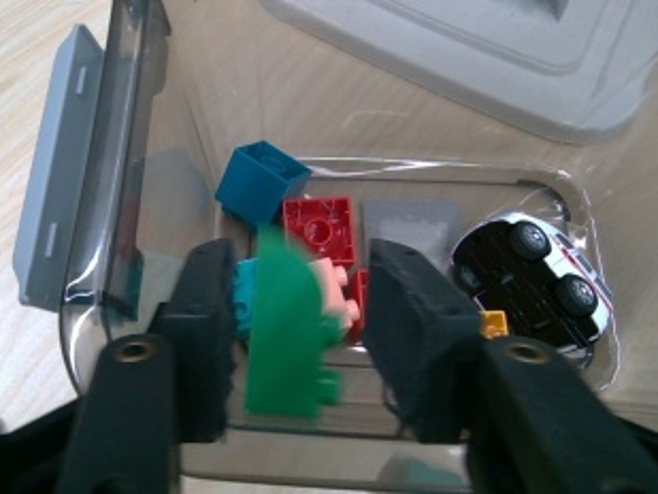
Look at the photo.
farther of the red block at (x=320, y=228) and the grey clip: The red block.
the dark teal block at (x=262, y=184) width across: 30 millimeters.
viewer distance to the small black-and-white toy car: 195 millimeters.
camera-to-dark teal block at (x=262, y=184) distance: 215 millimeters.
